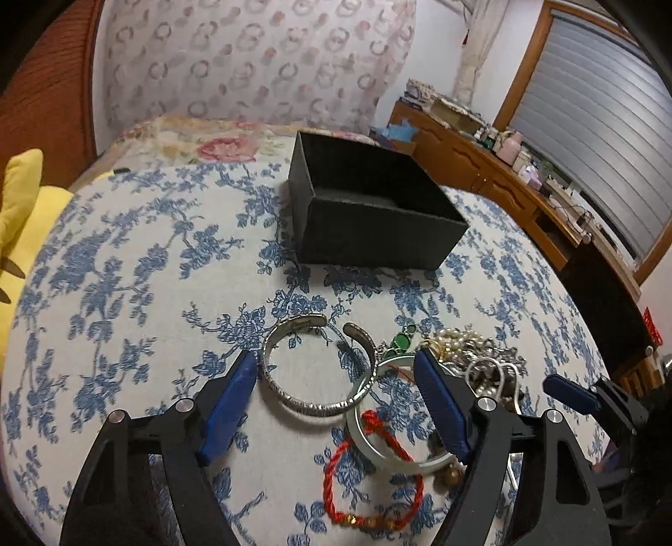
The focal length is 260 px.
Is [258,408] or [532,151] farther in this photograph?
[532,151]

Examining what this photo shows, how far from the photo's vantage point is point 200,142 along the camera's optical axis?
0.865 metres

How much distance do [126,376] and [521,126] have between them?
87.59 inches

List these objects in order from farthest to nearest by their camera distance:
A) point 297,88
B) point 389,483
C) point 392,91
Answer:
1. point 392,91
2. point 297,88
3. point 389,483

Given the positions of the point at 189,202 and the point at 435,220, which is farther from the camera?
the point at 189,202

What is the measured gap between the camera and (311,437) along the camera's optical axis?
0.114 metres

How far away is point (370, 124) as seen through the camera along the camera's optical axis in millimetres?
1879

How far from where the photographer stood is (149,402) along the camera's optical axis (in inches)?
3.83

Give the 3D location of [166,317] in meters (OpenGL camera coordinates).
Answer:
(-0.101, -0.019, -0.130)

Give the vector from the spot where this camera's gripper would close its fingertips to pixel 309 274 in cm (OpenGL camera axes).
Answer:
(-1.9, 4.3, -5.1)

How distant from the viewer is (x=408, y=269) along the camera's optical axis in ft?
0.703

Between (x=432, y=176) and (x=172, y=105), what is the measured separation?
195.8 centimetres

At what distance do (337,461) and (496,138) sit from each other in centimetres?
202.7

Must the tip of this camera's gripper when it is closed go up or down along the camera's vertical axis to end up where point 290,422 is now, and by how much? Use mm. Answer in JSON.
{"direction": "down", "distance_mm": 34}

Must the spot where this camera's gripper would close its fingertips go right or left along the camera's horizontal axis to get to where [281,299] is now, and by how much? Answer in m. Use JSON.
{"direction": "left", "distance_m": 0.035}

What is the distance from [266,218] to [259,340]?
4.43 inches

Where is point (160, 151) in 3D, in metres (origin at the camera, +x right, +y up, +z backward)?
(-0.671, 0.512, -0.718)

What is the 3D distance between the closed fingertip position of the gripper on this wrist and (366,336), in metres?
0.022

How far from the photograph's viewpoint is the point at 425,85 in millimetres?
1635

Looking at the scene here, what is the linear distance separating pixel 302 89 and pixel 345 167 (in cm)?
187.0

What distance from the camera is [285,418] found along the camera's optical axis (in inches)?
4.61

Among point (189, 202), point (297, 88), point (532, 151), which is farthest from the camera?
point (297, 88)

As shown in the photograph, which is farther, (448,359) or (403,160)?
(403,160)

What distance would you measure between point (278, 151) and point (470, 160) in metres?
1.150

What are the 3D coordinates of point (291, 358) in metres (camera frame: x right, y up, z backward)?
(-0.025, -0.040, -0.139)

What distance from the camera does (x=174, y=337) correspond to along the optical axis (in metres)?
0.124

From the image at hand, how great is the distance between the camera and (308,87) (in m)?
1.517
